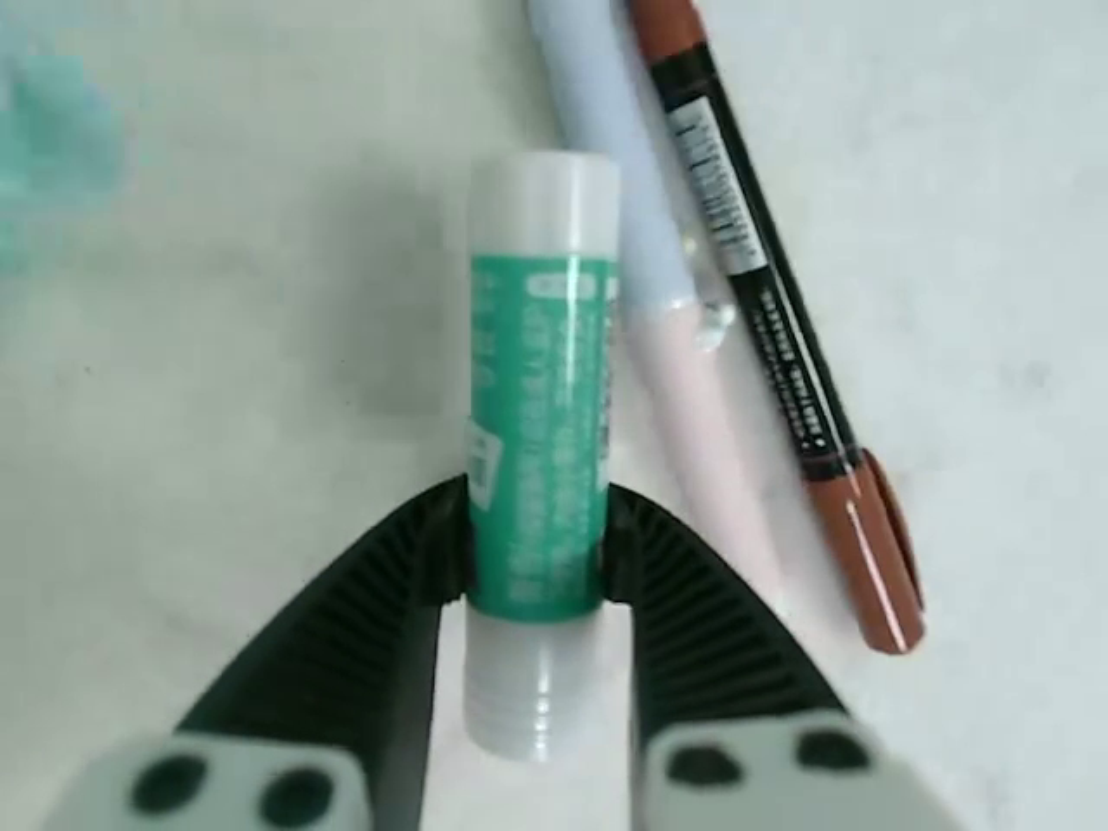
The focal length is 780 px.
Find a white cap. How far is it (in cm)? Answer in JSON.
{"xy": [528, 670], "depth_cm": 13.0}
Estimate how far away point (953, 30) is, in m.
0.17
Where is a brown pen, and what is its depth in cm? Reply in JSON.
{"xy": [849, 485], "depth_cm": 17.0}
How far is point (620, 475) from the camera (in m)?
0.17
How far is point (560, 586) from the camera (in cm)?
12.7
